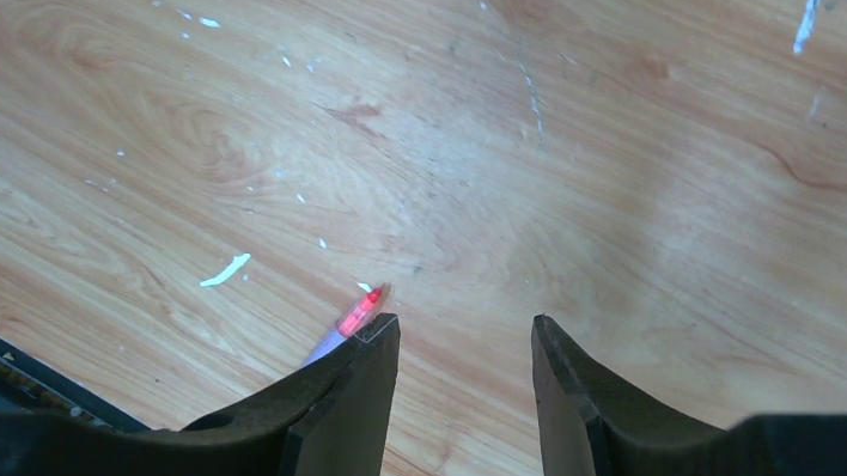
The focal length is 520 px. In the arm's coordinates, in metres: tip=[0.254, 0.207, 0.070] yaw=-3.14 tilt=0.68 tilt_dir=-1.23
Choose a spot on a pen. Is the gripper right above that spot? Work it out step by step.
Pen: pixel (365, 307)
Spot straight below the gripper: (508, 278)
Gap right in the picture ≈ -0.063 m
Gap up in the picture ≈ -0.018 m
Picture right, in the arm's axes = (cos(yaw), sin(yaw)) = (cos(-3.14), sin(-3.14)) = (-1.000, -0.002)
Picture up, in the arm's axes = (-sin(yaw), cos(yaw)) = (0.002, -1.000)
Move = gap right × picture right + gap up × picture up = -0.063 × (-1.000, -0.002) + (-0.018) × (0.002, -1.000) = (0.063, 0.018) m
New position = tip + move = (0.254, 0.207) + (0.063, 0.018) = (0.317, 0.225) m
Length of the move = √(0.063² + 0.018²) = 0.066 m
Lined up (within 0.02 m)? 0.066 ≥ 0.02, so no
